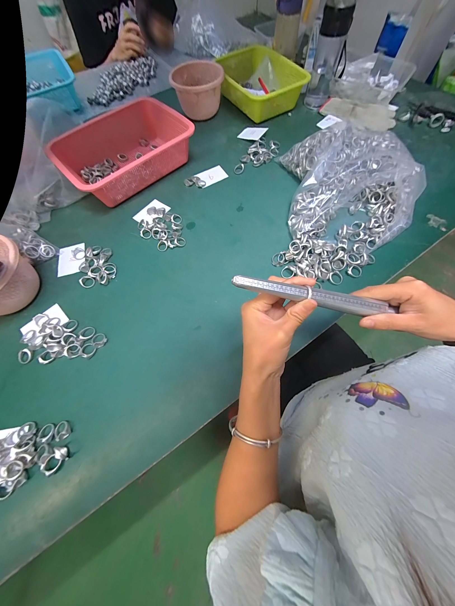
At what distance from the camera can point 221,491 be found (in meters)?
0.235

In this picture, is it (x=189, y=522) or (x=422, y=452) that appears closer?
(x=422, y=452)

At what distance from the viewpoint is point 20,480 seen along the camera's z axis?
11.31 inches

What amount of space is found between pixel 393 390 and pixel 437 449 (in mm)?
57

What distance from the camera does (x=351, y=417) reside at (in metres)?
0.188

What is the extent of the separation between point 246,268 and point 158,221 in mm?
230

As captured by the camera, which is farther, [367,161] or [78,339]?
[367,161]

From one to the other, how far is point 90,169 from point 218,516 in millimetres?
748

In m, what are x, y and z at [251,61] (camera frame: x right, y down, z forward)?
(0.079, -0.805, 0.694)

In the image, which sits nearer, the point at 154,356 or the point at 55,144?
the point at 154,356

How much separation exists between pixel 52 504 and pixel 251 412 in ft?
0.997

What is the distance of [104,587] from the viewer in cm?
73.4

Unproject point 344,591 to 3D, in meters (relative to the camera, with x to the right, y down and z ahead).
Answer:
(0.072, 0.178, 0.129)

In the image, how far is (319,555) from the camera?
0.464 feet

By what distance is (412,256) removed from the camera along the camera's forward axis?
405 millimetres

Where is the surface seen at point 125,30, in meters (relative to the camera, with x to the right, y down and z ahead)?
(-0.377, -1.004, 0.769)

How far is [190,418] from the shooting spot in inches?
12.62

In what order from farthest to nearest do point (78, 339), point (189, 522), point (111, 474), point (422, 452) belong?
point (189, 522)
point (78, 339)
point (111, 474)
point (422, 452)

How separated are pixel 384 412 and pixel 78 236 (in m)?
0.607

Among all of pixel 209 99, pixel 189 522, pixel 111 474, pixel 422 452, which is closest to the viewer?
pixel 422 452

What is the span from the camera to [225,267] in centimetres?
41.8

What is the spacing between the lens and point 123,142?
1.896 ft

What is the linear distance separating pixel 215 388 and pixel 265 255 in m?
0.271
